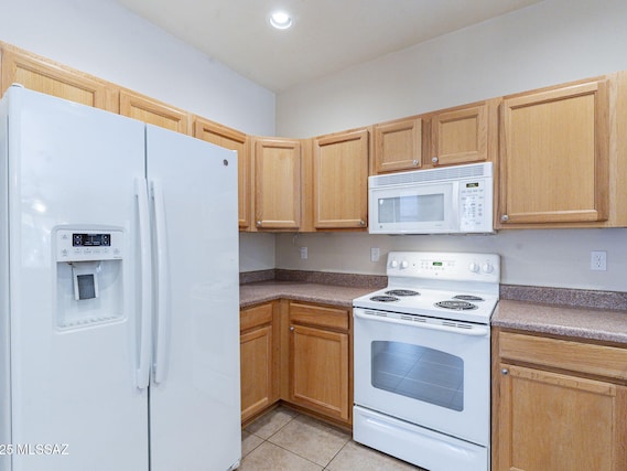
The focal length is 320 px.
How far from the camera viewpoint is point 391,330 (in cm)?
185

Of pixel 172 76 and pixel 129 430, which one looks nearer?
pixel 129 430

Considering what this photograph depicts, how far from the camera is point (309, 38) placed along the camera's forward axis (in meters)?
2.30

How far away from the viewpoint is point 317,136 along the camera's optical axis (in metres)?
2.76

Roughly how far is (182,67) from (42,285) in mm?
1946

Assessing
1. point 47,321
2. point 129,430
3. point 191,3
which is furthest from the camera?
point 191,3

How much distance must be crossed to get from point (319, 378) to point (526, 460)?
1.21 meters

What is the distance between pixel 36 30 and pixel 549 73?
9.50ft

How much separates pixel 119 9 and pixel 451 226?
97.0 inches

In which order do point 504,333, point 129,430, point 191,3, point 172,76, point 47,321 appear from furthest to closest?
point 172,76 → point 191,3 → point 504,333 → point 129,430 → point 47,321

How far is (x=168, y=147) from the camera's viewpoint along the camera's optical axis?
55.7 inches

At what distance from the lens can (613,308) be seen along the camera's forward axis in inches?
68.4

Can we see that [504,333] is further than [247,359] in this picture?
No

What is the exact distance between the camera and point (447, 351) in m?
1.68

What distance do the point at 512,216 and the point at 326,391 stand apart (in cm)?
161

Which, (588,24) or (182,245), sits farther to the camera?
(588,24)

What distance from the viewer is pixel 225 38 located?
232 cm

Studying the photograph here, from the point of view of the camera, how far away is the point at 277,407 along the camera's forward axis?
2.48m

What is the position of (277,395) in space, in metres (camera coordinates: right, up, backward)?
(-0.26, -1.16, -2.34)

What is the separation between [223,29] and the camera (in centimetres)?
222

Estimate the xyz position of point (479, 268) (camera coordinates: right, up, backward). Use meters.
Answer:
(1.11, -0.22, -2.08)

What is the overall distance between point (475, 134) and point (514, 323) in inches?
43.7

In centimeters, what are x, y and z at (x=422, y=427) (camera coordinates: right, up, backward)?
(61, -107, -176)
